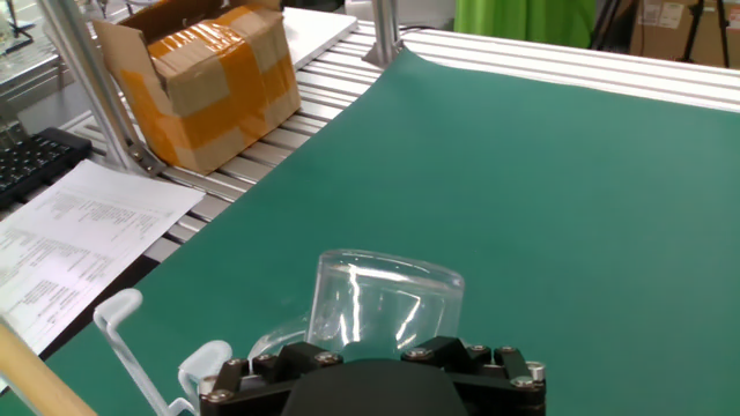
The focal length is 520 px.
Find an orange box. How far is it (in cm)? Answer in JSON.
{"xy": [197, 56], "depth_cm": 61.8}
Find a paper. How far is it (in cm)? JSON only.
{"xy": [81, 231], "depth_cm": 61.8}
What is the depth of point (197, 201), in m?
0.643
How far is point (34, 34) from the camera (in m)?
1.388
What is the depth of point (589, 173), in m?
0.602
